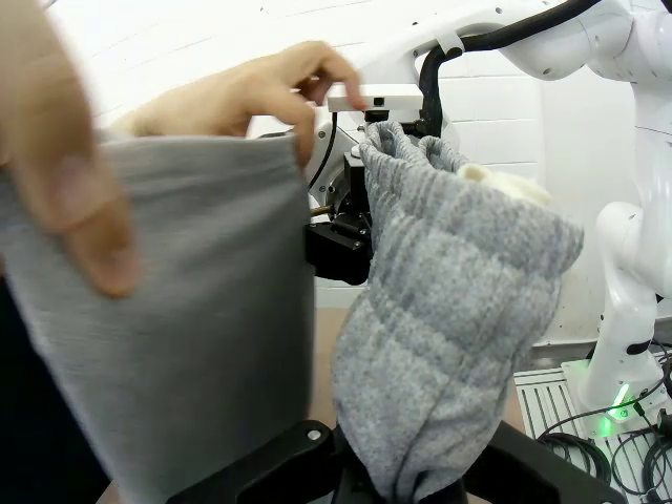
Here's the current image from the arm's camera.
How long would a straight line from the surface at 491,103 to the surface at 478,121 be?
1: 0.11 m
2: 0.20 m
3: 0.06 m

1

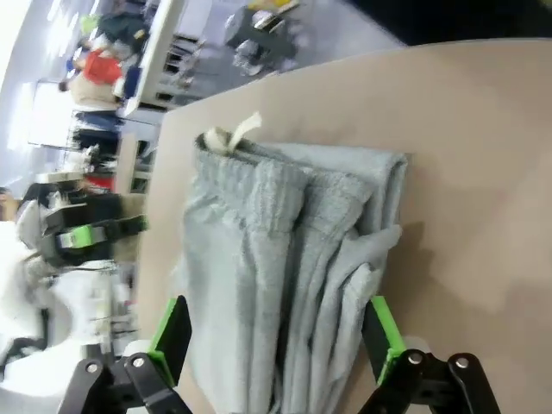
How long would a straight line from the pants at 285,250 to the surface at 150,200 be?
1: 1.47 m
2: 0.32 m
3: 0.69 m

3

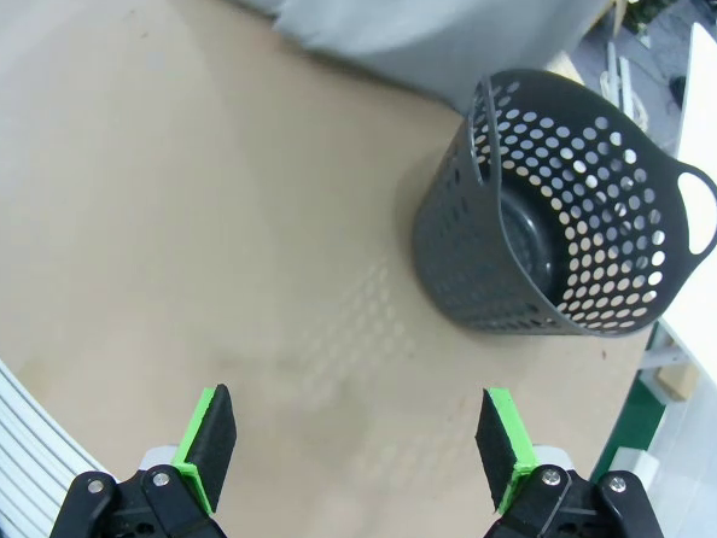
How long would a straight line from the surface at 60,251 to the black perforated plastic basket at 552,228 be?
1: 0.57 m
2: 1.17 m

1

